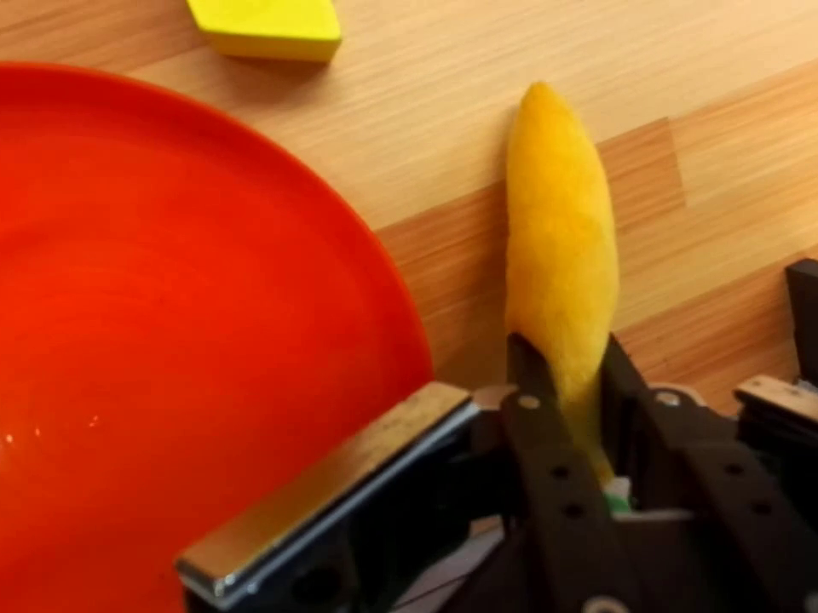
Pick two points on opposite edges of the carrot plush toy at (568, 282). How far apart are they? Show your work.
Actual span ≈ 2.8 cm
Opposite edges: (506, 282), (620, 282)
Span in pixels = 620 - 506 = 114 px
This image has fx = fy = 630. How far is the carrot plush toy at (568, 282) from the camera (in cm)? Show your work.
Distance = focal length * actual span / span in pixels = 630 * 2.8 / 114 = 15.5 cm
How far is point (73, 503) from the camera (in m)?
0.18
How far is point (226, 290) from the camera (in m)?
0.17
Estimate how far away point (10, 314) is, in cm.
16.0
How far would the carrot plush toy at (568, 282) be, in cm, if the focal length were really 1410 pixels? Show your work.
Distance = focal length * actual span / span in pixels = 1410 * 2.8 / 114 = 34.6 cm
